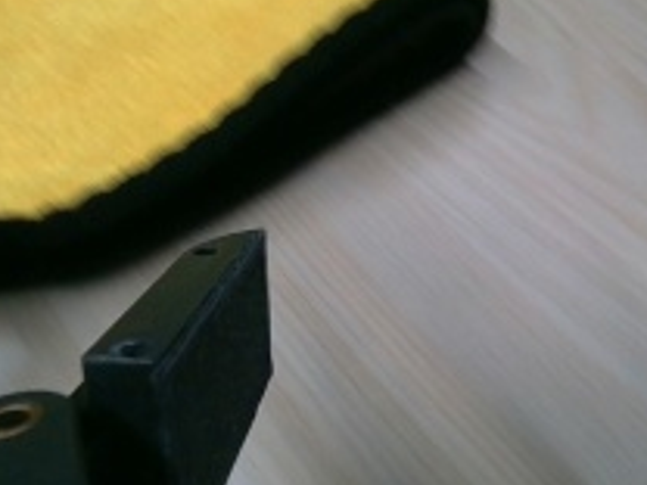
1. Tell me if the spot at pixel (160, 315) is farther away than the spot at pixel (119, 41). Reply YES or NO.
NO.
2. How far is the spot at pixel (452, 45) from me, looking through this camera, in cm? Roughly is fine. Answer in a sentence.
From the look of it, the spot at pixel (452, 45) is 18 cm from the camera.
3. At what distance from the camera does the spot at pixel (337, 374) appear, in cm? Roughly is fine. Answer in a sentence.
The scene depth at the spot at pixel (337, 374) is 14 cm.
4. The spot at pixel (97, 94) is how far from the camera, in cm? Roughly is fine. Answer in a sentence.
From where the picture was taken, the spot at pixel (97, 94) is about 18 cm away.
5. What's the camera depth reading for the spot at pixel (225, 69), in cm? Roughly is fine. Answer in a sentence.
Relative to the camera, the spot at pixel (225, 69) sits at a depth of 18 cm.
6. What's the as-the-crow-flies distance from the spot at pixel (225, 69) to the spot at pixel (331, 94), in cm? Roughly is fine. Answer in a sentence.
The vector from the spot at pixel (225, 69) to the spot at pixel (331, 94) has a length of 3 cm.
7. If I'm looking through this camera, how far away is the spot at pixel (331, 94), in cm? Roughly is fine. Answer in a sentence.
The camera sees the spot at pixel (331, 94) at a depth of 17 cm.
